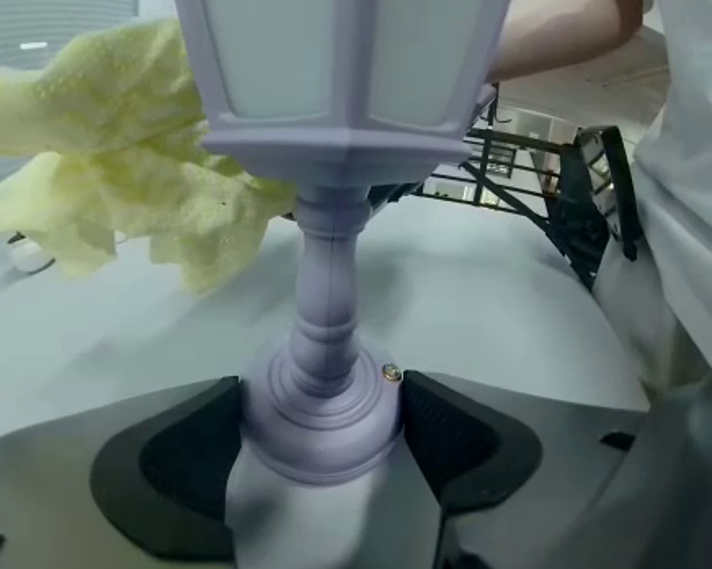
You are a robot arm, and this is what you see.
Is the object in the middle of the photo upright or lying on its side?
It is standing upright.

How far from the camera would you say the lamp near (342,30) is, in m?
0.025 m

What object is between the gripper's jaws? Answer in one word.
Lamp

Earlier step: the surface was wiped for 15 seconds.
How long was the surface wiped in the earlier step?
15 seconds

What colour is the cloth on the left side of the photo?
The cloth is pale yellow.

